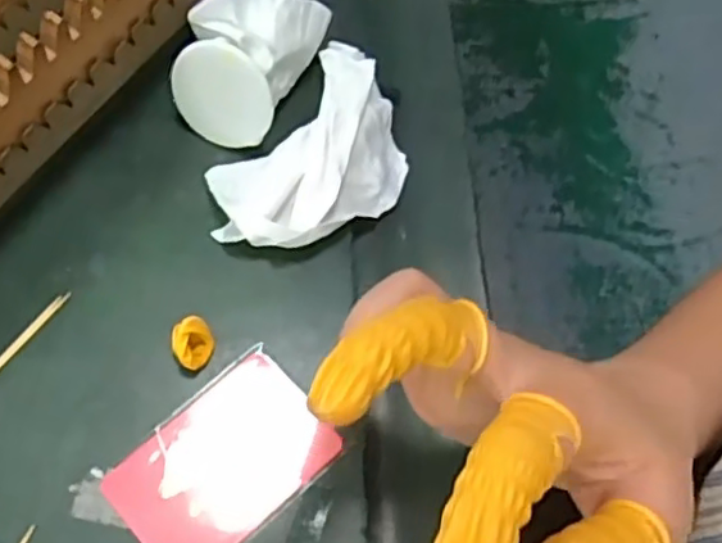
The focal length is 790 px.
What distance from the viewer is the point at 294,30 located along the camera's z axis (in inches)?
14.59

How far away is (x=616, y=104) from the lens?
4.640 feet

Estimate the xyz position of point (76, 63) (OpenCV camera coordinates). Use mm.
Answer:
(-123, -90, 325)

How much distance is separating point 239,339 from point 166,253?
0.054 meters

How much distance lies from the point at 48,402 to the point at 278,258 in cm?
11.8

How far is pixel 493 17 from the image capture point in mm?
1437

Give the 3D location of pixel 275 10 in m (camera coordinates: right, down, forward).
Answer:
(-0.041, -0.122, 0.367)

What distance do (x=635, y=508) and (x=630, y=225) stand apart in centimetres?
114.6

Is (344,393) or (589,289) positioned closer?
(344,393)

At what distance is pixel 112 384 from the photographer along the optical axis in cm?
32.1

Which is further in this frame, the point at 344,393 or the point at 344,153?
the point at 344,153

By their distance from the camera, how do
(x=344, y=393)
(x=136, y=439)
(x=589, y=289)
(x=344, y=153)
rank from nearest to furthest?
1. (x=344, y=393)
2. (x=136, y=439)
3. (x=344, y=153)
4. (x=589, y=289)

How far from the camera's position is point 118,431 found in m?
0.314

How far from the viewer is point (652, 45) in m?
1.509

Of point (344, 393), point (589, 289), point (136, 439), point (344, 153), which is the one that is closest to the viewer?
point (344, 393)

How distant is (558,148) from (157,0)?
42.28 inches

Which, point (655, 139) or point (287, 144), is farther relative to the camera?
point (655, 139)

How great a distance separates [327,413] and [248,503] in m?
0.131

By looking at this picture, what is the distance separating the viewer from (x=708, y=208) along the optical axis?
53.96 inches

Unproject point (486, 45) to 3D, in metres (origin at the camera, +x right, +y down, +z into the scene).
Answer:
(0.204, -0.385, 1.406)

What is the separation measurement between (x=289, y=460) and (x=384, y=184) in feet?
0.466

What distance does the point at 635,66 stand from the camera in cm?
146.8

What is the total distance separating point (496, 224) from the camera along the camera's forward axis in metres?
1.273
